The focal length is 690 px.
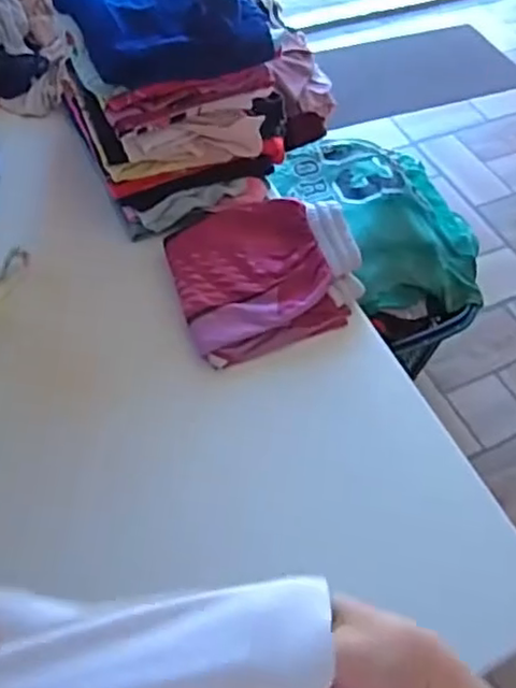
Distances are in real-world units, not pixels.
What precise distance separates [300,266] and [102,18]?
0.35m

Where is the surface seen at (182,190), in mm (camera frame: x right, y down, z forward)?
(-95, -194, 834)

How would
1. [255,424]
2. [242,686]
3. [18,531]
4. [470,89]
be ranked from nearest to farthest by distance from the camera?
[242,686]
[18,531]
[255,424]
[470,89]

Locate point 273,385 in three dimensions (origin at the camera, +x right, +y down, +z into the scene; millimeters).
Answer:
(16, 40, 756)

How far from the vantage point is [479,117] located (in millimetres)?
2165

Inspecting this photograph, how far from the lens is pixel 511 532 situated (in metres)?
0.68

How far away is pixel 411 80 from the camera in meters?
2.44

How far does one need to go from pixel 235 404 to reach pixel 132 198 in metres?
0.28

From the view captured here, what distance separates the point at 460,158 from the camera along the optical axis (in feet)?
6.81

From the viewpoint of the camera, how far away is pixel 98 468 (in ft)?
2.34

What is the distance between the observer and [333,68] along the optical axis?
249.8 cm

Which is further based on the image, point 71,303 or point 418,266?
point 418,266

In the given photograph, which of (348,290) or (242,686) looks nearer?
(242,686)

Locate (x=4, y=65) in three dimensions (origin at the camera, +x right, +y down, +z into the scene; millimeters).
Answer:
(-374, -412, 950)

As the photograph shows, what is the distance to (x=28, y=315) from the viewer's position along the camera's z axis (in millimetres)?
701

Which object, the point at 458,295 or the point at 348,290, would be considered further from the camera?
the point at 458,295

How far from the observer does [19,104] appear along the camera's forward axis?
3.086 ft

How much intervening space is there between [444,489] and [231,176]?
0.43 meters

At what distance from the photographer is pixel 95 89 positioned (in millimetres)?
715

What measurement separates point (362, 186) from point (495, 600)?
2.325 ft

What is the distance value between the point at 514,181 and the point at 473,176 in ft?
0.41

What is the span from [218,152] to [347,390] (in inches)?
12.62

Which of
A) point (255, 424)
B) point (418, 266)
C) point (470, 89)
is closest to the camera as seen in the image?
point (255, 424)
